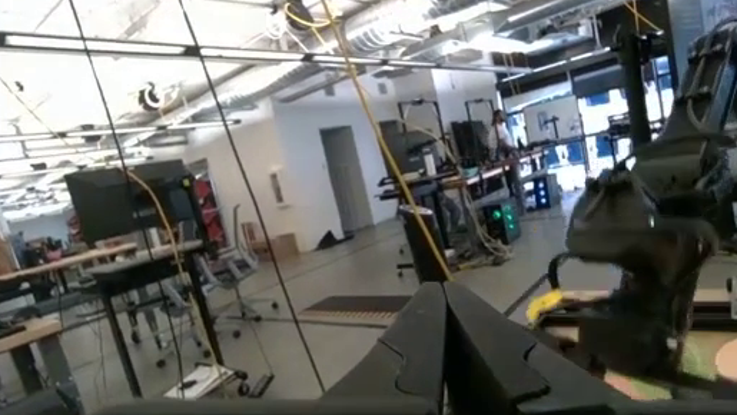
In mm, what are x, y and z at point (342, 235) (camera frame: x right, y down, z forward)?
(-354, 406, 6677)

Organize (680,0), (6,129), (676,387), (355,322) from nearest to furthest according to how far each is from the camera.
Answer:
(676,387) < (680,0) < (355,322) < (6,129)

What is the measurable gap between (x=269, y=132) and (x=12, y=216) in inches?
116.68

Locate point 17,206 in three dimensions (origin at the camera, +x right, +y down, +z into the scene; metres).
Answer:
(-3.213, 0.001, 4.502)

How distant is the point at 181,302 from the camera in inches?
136.23

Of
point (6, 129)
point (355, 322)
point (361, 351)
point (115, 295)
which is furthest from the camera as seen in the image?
point (6, 129)

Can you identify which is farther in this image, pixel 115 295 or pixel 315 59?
pixel 315 59

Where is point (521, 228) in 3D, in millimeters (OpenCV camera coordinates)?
(1827, 249, 5390)

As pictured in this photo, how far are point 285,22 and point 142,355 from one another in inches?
131.89

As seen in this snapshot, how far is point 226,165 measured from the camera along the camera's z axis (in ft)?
19.48

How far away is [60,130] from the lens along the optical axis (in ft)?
15.55

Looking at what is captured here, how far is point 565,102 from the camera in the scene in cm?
527.3

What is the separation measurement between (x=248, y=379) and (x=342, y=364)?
2.063 ft

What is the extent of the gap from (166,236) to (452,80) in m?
4.19

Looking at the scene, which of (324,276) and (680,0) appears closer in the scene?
(680,0)

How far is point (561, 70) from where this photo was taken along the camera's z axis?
17.686ft

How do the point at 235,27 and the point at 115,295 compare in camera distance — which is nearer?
the point at 115,295

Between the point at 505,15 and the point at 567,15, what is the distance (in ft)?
2.67

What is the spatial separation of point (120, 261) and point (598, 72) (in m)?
5.12

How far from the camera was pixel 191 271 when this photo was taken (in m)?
2.81

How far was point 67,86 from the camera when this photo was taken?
15.379 feet

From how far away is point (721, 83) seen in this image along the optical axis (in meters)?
0.41

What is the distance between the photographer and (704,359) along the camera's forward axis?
1.849 feet
